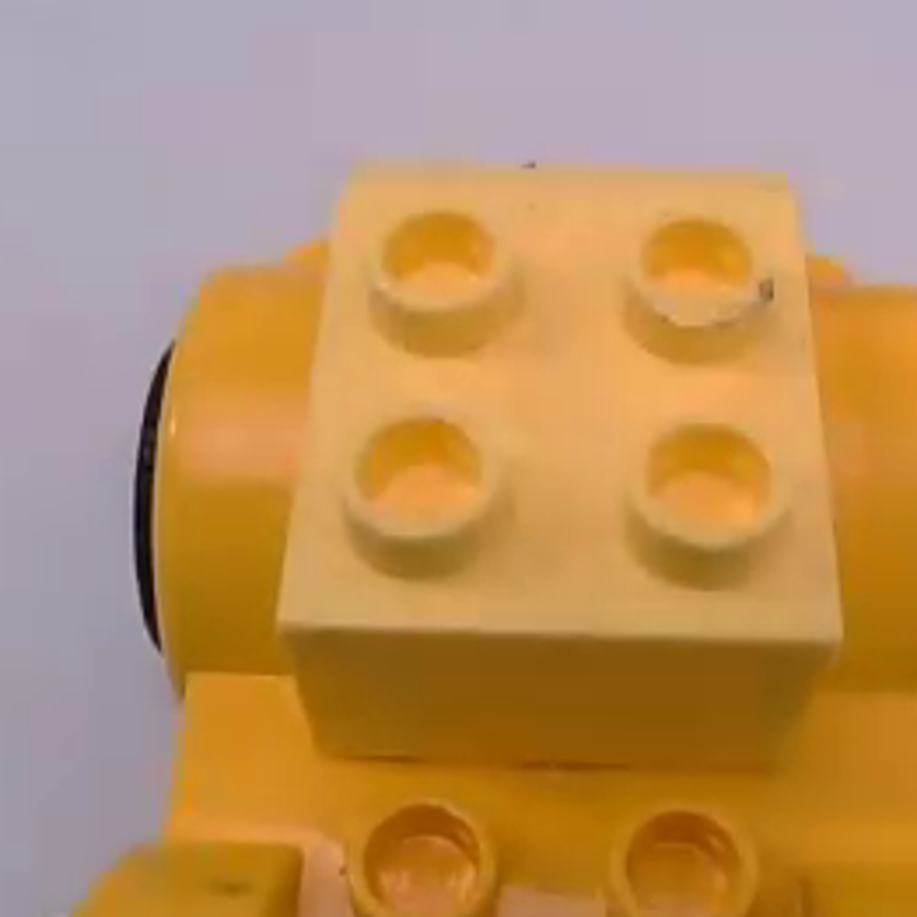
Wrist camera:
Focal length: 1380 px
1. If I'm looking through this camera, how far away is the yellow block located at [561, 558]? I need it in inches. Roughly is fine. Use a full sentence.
The yellow block located at [561, 558] sits 3 in from the camera.
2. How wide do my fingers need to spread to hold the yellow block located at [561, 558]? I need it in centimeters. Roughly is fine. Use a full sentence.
The width of the yellow block located at [561, 558] is 3 cm.
